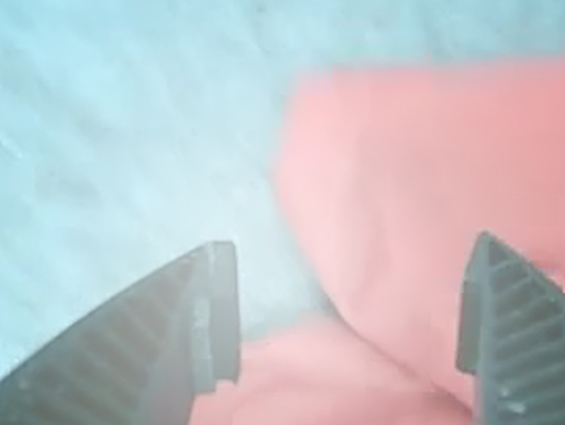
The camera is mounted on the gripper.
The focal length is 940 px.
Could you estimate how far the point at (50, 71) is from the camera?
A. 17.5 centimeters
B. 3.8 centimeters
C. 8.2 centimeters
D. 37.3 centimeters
A. 17.5 centimeters
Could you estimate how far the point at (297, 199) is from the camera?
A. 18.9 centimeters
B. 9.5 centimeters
A. 18.9 centimeters
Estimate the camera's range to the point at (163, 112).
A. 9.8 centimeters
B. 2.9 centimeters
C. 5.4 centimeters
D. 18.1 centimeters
D. 18.1 centimeters
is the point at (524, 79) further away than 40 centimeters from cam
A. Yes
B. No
B. No
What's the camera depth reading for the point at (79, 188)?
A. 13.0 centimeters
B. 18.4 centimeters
B. 18.4 centimeters
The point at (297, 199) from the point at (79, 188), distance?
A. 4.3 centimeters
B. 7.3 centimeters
A. 4.3 centimeters
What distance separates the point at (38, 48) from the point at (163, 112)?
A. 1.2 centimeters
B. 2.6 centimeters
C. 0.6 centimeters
B. 2.6 centimeters
